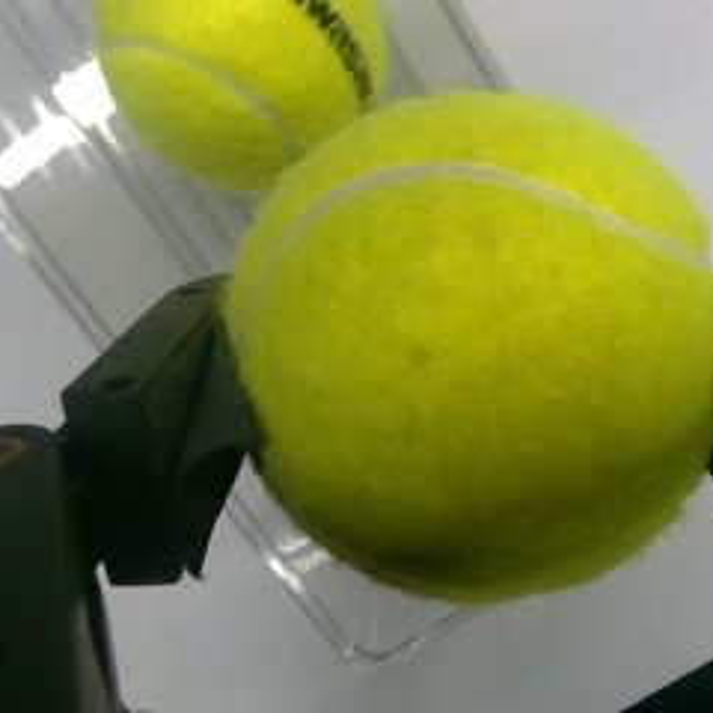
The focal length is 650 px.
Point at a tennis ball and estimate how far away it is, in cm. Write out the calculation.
Position in the image: (242, 78)
Edges: (114, 95), (375, 95)
Size in the image = 375 − 114 = 261 px
Real size ≈ 5.6 cm
Depth = focal length × real size ÷ size in the image = 650 × 5.6 ÷ 261 = 13.9 cm
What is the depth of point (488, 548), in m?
0.07
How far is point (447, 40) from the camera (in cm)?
19.2
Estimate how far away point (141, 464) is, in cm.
7.3
